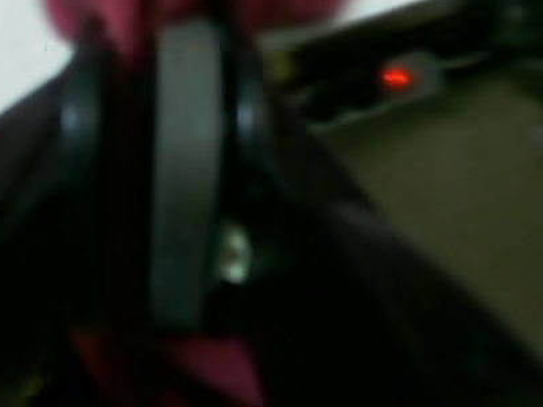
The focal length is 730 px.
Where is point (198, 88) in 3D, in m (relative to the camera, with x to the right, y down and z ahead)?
(-0.010, -0.016, 0.097)

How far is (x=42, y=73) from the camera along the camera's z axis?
5.61 inches

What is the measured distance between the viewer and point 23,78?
14.3 cm

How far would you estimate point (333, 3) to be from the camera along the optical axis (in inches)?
5.27

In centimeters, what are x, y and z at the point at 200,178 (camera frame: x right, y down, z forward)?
(-1.0, -0.3, 9.7)

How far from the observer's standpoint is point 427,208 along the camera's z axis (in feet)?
2.977

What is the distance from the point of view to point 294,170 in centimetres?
8.9

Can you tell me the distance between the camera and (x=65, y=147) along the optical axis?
8.9 centimetres

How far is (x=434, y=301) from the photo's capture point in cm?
7.3

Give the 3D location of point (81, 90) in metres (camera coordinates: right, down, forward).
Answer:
(-0.024, -0.014, 0.091)

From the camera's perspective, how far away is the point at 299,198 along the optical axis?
0.084 meters

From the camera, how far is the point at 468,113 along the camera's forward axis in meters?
0.865
